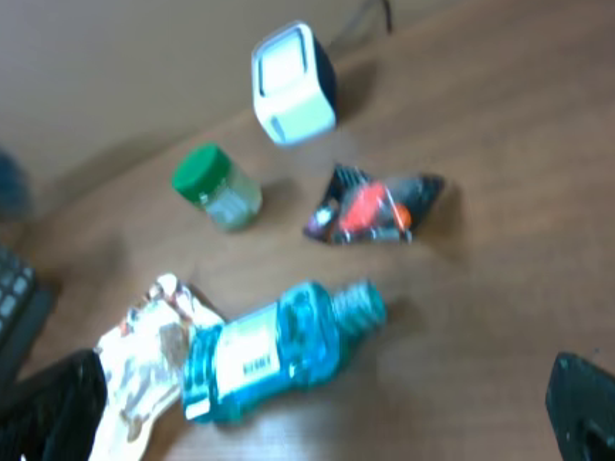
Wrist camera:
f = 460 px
nearest to tool tip (the mouthwash bottle vs the jar) ... the mouthwash bottle
